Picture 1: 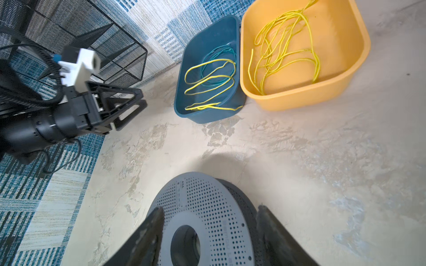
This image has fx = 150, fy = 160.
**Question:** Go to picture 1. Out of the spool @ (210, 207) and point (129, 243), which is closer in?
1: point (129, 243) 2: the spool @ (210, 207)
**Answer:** 1

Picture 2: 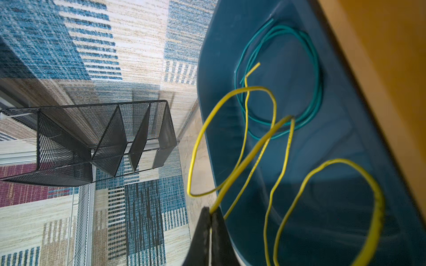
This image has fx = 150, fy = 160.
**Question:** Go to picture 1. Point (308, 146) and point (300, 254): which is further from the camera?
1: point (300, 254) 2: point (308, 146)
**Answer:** 2

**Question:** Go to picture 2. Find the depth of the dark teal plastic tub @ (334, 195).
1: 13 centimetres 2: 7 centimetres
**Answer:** 1

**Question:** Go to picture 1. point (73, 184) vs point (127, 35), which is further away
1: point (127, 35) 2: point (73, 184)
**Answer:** 2

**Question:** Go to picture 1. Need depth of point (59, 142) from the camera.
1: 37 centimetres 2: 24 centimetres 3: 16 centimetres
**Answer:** 2

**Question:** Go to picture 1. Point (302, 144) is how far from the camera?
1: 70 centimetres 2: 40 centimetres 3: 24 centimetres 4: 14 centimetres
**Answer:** 3

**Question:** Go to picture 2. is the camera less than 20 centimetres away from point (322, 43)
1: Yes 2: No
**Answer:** 1

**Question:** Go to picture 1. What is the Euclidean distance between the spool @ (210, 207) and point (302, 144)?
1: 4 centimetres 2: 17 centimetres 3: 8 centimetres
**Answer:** 2

